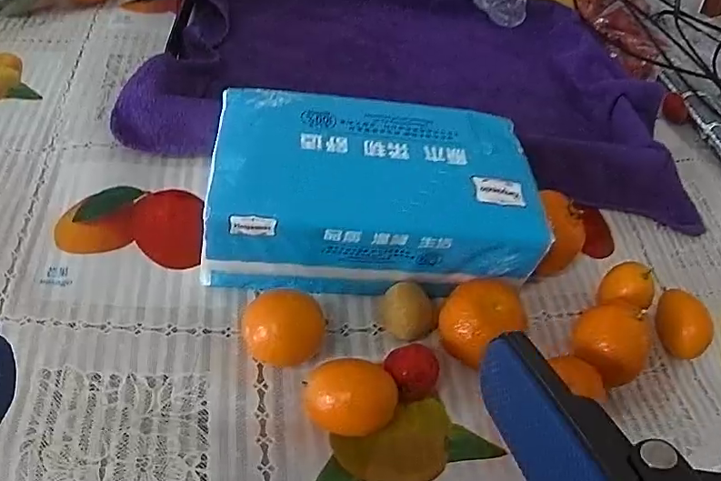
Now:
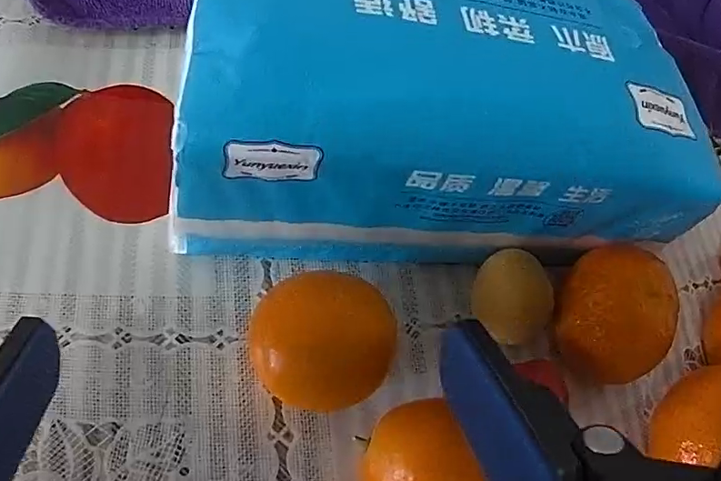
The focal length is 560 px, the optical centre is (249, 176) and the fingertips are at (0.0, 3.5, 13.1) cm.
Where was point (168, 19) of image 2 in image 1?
[201, 148]
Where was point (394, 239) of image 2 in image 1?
[329, 274]
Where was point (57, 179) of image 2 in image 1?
[133, 243]
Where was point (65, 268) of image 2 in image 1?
[138, 292]
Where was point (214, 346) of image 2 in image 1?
[224, 336]
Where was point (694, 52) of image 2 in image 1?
[574, 148]
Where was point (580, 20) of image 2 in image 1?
[447, 140]
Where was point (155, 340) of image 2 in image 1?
[190, 331]
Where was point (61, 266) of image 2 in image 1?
[136, 291]
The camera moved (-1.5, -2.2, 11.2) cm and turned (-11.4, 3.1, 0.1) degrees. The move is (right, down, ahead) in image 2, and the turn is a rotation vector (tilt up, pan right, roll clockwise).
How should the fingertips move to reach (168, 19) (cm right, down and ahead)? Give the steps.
Same point in image 1: (201, 148)
Lens distortion: too large to triangulate
Depth by eye ≈ 19.0 cm
Right of the camera ≈ -2.9 cm
Down from the camera ≈ -5.5 cm
Offset = (right, down, depth) - fingertips = (-2.9, -5.5, 19.0) - (0.0, 3.5, 13.1) = (-2.9, -9.0, 5.9) cm
Is that point where the fingertips would close? no
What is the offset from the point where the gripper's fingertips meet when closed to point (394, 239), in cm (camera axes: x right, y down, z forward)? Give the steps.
Same point in image 1: (329, 274)
Lens distortion: small
Corrected for the turn = (329, 274) rotated by (11.4, -3.1, -0.1) degrees = (297, 161)
Disparity in x = 297 - 394 = -97 px
Pixels from centre = 297 - 249 = 48 px
Depth = (focal length × move right - pixels from centre × move ahead) / disparity = (560 × (-1.5) - 48 × 11.2) / (-97) = (-840 - 537.6) / (-97) = -1377.6 / (-97) = 14.2 cm
Right of the camera ≈ 3.8 cm
Down from the camera ≈ 1.7 cm
Offset = (right, down, depth) - fingertips = (3.8, 1.7, 14.2) - (0.0, 3.5, 13.1) = (3.8, -1.8, 1.1) cm
Is that point where the fingertips would close? no
